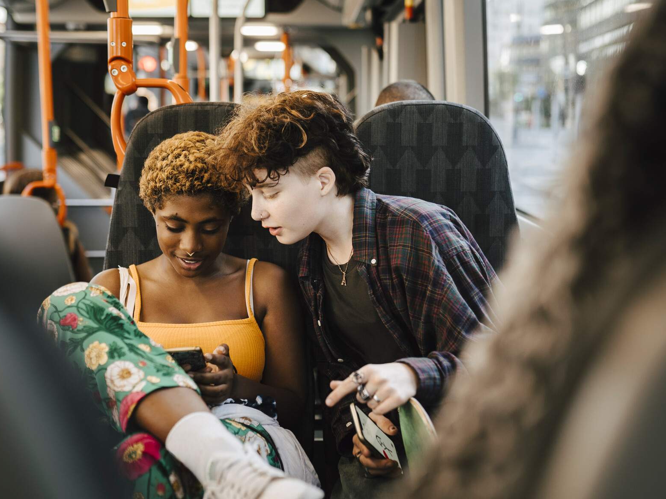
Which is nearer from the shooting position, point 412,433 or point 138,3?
point 412,433

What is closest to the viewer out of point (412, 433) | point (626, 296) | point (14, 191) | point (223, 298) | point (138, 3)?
point (626, 296)

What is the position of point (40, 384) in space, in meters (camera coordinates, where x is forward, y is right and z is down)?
(0.64, -0.30, 0.14)

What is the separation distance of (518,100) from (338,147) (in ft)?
4.98

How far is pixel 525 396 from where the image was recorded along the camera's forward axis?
1.52 feet

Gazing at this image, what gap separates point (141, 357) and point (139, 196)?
62 cm

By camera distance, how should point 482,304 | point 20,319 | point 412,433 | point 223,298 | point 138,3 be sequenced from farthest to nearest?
point 138,3
point 223,298
point 482,304
point 412,433
point 20,319

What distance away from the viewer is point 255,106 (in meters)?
1.34

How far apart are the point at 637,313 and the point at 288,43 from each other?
20.0ft

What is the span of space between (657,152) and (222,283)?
1.16 metres

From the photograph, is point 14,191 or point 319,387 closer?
point 319,387

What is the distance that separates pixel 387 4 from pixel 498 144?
409 cm

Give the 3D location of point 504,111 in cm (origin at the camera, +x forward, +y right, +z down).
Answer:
(279, 76, -62)

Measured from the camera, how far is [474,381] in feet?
1.66

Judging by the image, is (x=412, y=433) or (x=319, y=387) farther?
(x=319, y=387)

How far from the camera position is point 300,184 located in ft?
4.06

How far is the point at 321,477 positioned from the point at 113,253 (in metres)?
0.75

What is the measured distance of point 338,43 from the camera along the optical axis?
7.04 m

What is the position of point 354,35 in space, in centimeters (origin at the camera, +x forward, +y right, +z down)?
(705, 25, -242)

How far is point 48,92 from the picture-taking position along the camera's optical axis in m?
3.61

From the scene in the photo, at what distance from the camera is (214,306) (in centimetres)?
146

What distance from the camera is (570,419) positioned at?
1.45 ft

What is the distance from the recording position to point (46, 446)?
0.62 meters
